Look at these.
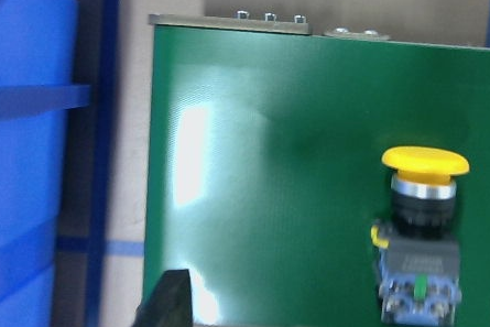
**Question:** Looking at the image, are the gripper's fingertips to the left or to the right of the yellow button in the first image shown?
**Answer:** left

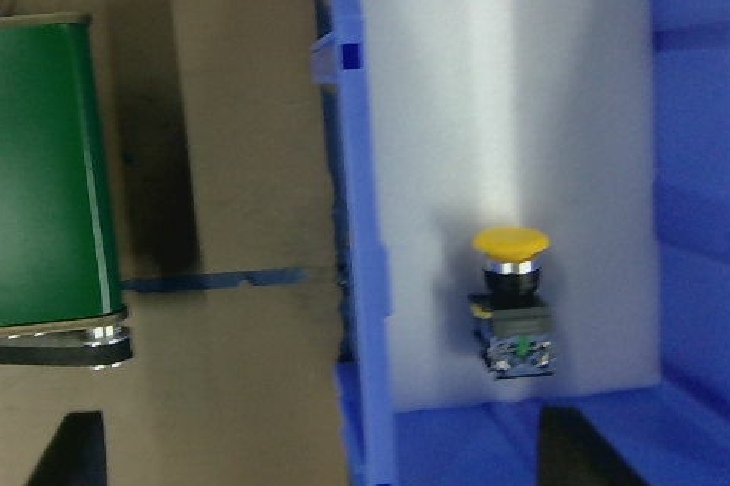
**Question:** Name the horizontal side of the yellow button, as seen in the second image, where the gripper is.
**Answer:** left

